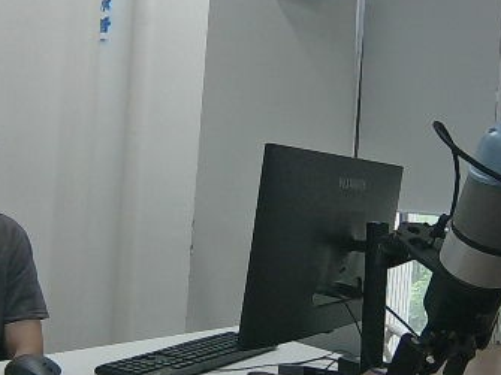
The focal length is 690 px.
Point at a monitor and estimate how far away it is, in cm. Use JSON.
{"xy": [328, 205], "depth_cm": 119.0}
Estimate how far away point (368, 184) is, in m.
1.30
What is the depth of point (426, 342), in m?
0.71
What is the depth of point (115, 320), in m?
2.61
